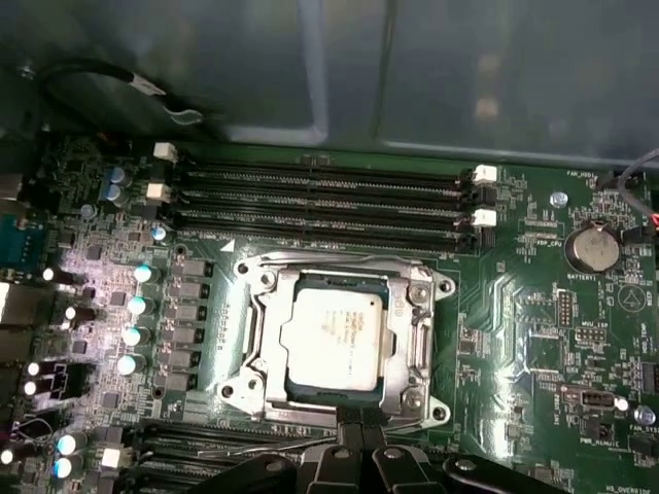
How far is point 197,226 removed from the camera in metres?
0.20

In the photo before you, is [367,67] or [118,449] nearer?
[367,67]

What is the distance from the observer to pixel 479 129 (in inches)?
6.82

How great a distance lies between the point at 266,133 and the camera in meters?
0.20

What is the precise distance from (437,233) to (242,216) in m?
0.09

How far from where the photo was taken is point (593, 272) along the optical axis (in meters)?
0.18

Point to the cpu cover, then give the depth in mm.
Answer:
(418, 336), 178 mm

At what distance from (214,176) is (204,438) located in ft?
0.40

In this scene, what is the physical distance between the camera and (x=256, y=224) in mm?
194

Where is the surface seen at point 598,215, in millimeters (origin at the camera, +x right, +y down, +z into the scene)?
(128, -18, 191)

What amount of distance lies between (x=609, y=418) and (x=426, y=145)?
0.471ft

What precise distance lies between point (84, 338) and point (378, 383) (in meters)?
0.14

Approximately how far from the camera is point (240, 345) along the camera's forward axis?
18.5 cm

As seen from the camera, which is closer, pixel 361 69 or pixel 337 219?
pixel 361 69

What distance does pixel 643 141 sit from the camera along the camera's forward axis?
16.9 cm

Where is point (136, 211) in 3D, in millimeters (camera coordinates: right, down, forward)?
(-94, -21, 200)

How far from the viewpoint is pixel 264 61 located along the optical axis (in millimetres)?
148
